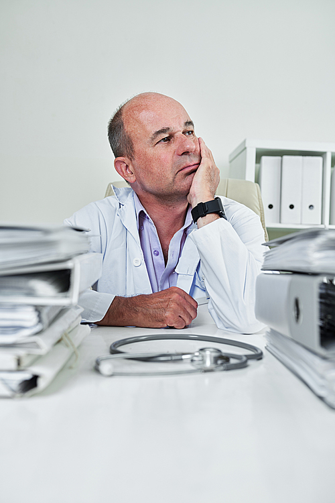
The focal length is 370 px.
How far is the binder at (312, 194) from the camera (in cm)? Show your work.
Edges: (312, 156), (311, 224)
Real span ≈ 37.0 cm
Span in the image = √((312 − 311)² + (224 − 156)²) = 68 px
Distance from the camera = focal length × real span ÷ span in the image = 370 × 37.0 ÷ 68 = 201.3 cm
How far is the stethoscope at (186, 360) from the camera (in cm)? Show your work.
Edges: (95, 361), (263, 355)
Real span ≈ 19.7 cm
Span in the image = √((263 − 95)² + (361 − 355)²) = 168 px
Distance from the camera = focal length × real span ÷ span in the image = 370 × 19.7 ÷ 168 = 43.4 cm
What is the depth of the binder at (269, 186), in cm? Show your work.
Edges: (270, 156), (269, 223)
Real span ≈ 37.2 cm
Span in the image = √((270 − 269)² + (223 − 156)²) = 67 px
Distance from the camera = focal length × real span ÷ span in the image = 370 × 37.2 ÷ 67 = 205.4 cm
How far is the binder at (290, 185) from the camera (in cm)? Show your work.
Edges: (292, 155), (290, 223)
Real span ≈ 36.7 cm
Span in the image = √((292 − 290)² + (223 − 155)²) = 68 px
Distance from the camera = focal length × real span ÷ span in the image = 370 × 36.7 ÷ 68 = 199.7 cm
